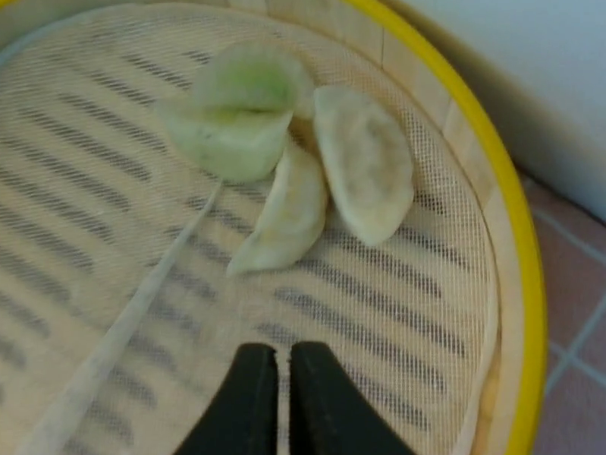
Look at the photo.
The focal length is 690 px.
Is the width of the dumplings above 3.7 cm? -> nope
The dumplings, length end to end? Measure in centimetres. Digits only. -> 4.6
So how far away from us is the dumplings in this picture? Measure in centimetres. Digits only. -> 24.9
